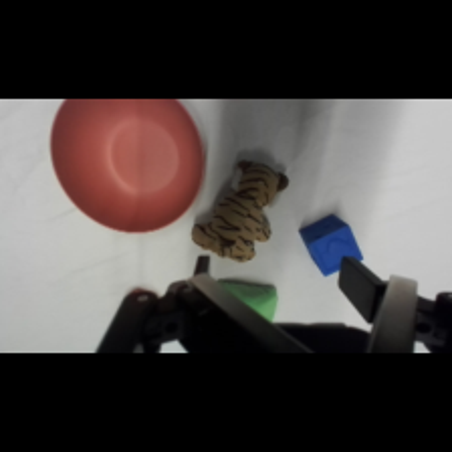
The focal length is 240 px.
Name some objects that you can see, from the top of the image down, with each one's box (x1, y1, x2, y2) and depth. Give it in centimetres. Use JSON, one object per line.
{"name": "red bowl", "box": [52, 99, 204, 232], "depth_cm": 33.3}
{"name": "tiger plush toy", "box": [192, 161, 289, 262], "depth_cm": 28.8}
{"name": "blue cube", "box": [301, 216, 363, 276], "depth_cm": 31.7}
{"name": "green block", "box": [218, 280, 278, 323], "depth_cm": 36.6}

